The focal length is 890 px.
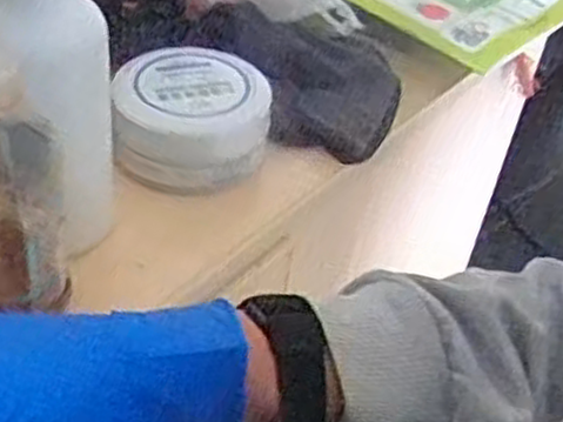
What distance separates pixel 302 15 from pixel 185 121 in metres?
0.173

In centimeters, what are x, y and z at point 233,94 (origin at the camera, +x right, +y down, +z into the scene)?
(-3.1, -7.4, 56.3)

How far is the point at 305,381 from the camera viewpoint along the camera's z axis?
0.319 meters

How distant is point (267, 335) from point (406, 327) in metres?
0.056

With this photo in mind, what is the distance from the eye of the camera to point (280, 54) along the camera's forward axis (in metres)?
0.636

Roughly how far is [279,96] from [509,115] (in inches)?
10.72

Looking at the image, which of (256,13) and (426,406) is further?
(256,13)

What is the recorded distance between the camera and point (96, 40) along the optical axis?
460mm

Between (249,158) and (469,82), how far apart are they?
212mm

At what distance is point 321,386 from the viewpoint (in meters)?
0.320

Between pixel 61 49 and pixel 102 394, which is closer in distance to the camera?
pixel 102 394

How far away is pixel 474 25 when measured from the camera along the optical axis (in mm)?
671

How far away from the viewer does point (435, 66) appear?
2.251 ft

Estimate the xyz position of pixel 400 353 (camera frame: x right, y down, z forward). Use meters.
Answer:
(0.044, 0.053, 0.333)

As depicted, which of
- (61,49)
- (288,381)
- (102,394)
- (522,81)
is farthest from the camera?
(522,81)

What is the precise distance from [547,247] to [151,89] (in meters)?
1.387

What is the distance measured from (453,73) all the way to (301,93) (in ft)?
0.424

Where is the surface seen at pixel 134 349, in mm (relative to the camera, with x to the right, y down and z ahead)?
(-50, 47, 299)

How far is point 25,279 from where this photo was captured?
1.413 feet

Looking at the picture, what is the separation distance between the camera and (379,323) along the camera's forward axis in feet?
1.117

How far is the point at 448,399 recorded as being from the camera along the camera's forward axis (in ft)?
1.077

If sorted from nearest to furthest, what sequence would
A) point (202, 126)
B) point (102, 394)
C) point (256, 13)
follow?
point (102, 394), point (202, 126), point (256, 13)

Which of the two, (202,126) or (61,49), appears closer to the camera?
(61,49)
